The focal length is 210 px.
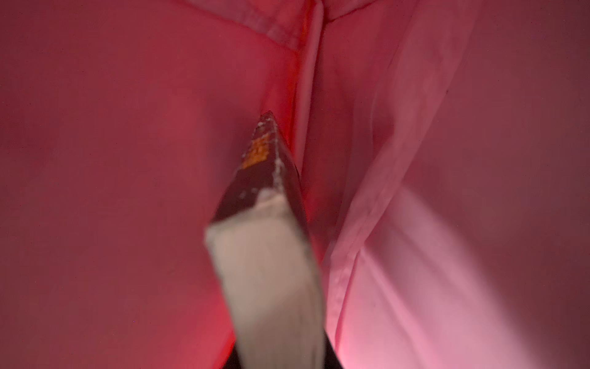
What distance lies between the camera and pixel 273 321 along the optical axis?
0.180ft

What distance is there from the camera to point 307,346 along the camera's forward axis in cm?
5.5

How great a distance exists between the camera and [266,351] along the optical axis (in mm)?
55

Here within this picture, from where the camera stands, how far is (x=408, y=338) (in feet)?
0.39
